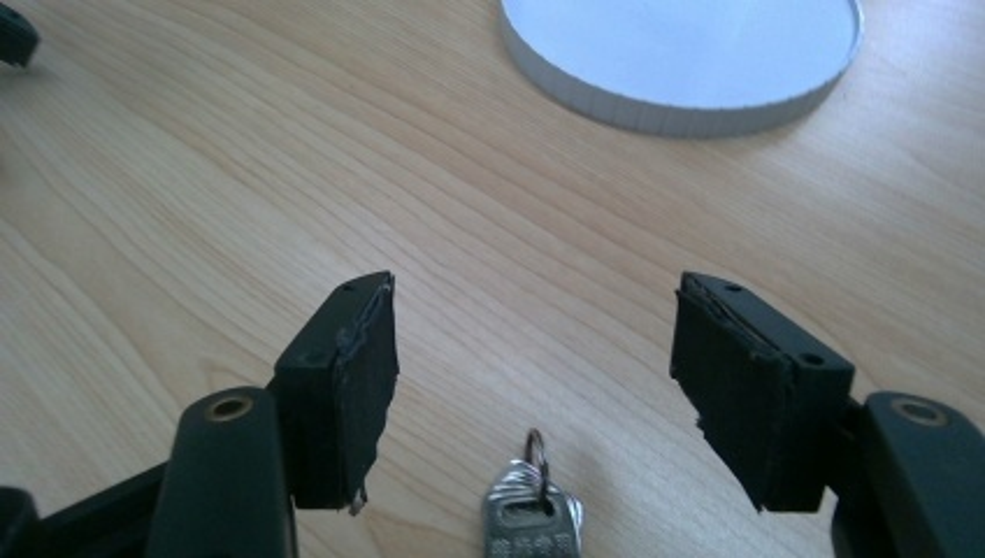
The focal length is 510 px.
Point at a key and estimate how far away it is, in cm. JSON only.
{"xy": [530, 512], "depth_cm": 12.9}
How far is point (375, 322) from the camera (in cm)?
8.6
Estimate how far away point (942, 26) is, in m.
0.248
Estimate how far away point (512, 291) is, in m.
0.176
